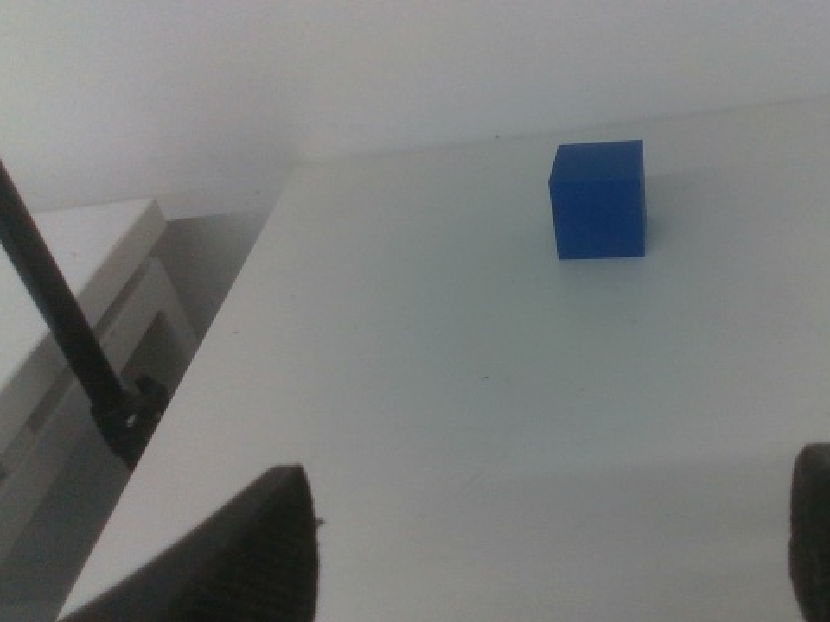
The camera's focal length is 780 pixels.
the blue cube from gripper fingertips = 30.4 cm
the thin dark pole L-R distance from jaws = 25.2 cm to the left
the thin dark pole depth along approach from the jaw tips = 28.8 cm
